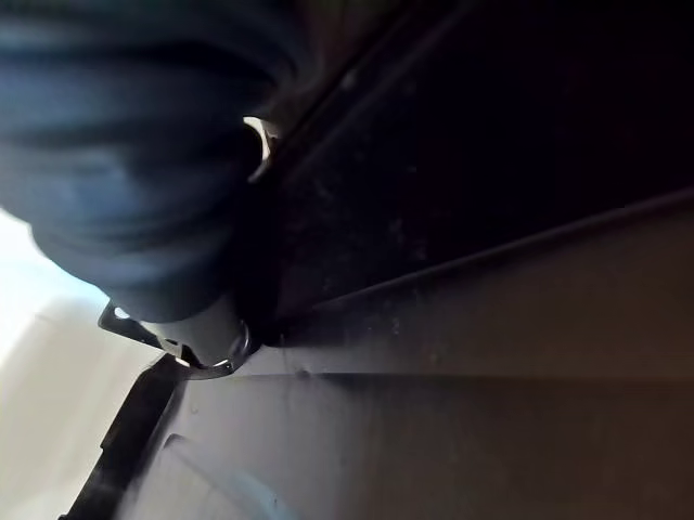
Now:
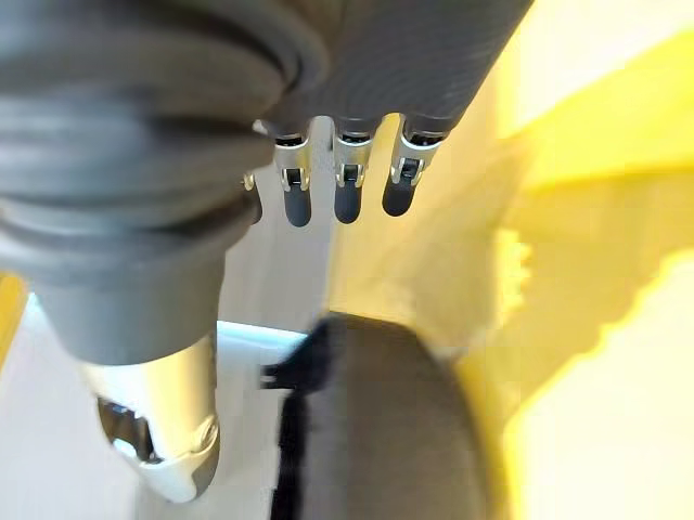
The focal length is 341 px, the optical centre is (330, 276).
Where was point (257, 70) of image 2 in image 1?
on the gripper
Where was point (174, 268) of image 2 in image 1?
on the gripper
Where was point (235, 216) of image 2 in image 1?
on the gripper
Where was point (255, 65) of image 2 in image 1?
on the gripper
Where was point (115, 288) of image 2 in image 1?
moved
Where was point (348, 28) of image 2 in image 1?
moved
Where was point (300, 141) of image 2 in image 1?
moved
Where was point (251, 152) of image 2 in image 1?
on the gripper
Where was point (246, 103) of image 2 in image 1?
on the gripper
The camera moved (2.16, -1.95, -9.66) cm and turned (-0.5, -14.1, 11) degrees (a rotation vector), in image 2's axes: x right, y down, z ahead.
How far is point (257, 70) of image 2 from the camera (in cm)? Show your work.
Match in image 1: it moves with the camera, so can't triangulate
Depth by eye ~ 5.0 cm
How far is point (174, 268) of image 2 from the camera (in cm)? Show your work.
Match in image 1: it moves with the camera, so can't triangulate
Depth by eye ~ 5.5 cm
